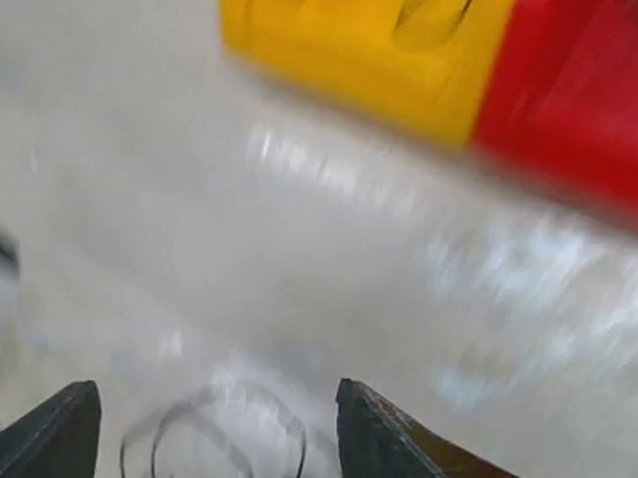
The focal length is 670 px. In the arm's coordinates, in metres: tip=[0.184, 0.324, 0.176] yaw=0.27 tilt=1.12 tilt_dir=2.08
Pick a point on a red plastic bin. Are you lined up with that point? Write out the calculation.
Red plastic bin: pixel (618, 91)
Where the gripper would land, going straight down: (376, 416)
Error right in the image: about 0.102 m
Error up in the image: about 0.122 m
Image right, in the arm's axes = (cos(yaw), sin(yaw)) = (cos(0.27), sin(0.27)) = (0.964, 0.267)
Image up, in the arm's axes = (-sin(yaw), cos(yaw)) = (-0.267, 0.964)
Move = error right * image right + error up * image up = 0.102 * (0.964, 0.267) + 0.122 * (-0.267, 0.964) = (0.066, 0.145) m
New position = tip + move = (0.184, 0.324) + (0.066, 0.145) = (0.250, 0.469) m
Length of the move = sqrt(0.066^2 + 0.145^2) = 0.159 m
Lined up (within 0.02 m)? 0.159 >= 0.02, so no
